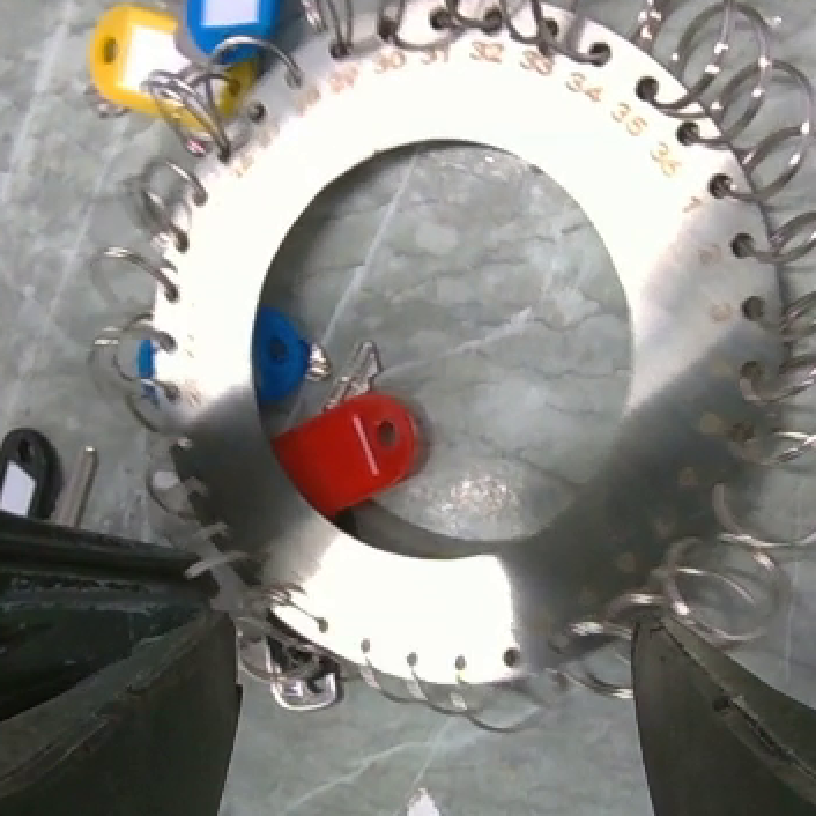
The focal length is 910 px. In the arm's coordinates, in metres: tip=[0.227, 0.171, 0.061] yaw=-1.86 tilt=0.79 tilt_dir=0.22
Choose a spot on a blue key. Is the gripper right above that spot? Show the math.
Blue key: at (232, 10)
Where the gripper would land: (542, 566)
Gap right in the image: about -0.069 m
Gap up in the image: about 0.116 m
Image right, in the arm's axes = (cos(yaw), sin(yaw)) = (cos(-1.86), sin(-1.86)) = (-0.285, -0.958)
Image up, in the arm's axes = (-sin(yaw), cos(yaw)) = (0.958, -0.285)
Move = gap right * image right + gap up * image up = -0.069 * (-0.285, -0.958) + 0.116 * (0.958, -0.285) = (0.131, 0.033) m
New position = tip + move = (0.227, 0.171) + (0.131, 0.033) = (0.358, 0.204) m
Distance to move = sqrt(0.131^2 + 0.033^2) = 0.135 m
Lined up (within 0.02 m)? 0.135 >= 0.02, so no
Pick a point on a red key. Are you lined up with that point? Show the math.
Red key: at (350, 454)
Where the gripper would land: (542, 566)
Gap right in the image: about -0.043 m
Gap up in the image: about 0.023 m
Image right, in the arm's axes = (cos(yaw), sin(yaw)) = (cos(-1.86), sin(-1.86)) = (-0.285, -0.958)
Image up, in the arm's axes = (-sin(yaw), cos(yaw)) = (0.958, -0.285)
Move = gap right * image right + gap up * image up = -0.043 * (-0.285, -0.958) + 0.023 * (0.958, -0.285) = (0.034, 0.035) m
New position = tip + move = (0.227, 0.171) + (0.034, 0.035) = (0.261, 0.206) m
Distance to move = sqrt(0.034^2 + 0.035^2) = 0.049 m
Lined up (within 0.02 m)? 0.049 >= 0.02, so no
